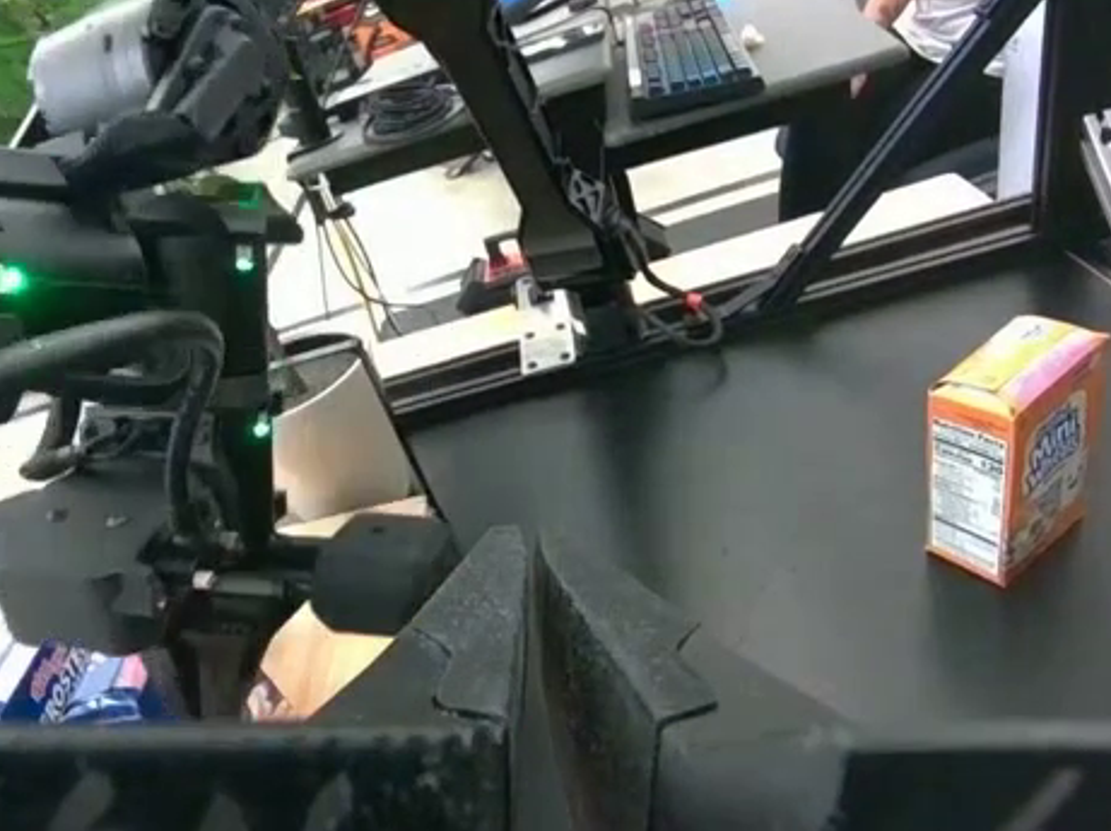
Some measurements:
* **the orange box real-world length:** 138 mm
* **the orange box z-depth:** 346 mm
